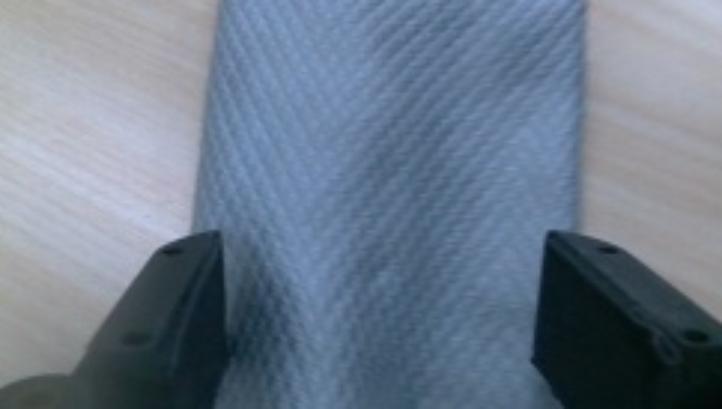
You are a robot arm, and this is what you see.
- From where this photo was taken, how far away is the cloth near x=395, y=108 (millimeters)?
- about 122 mm
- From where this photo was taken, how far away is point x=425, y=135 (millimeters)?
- about 123 mm
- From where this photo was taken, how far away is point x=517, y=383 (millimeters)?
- about 112 mm
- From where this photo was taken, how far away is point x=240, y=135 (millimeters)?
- about 116 mm
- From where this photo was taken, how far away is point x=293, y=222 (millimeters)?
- about 108 mm
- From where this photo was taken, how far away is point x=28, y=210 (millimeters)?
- about 125 mm
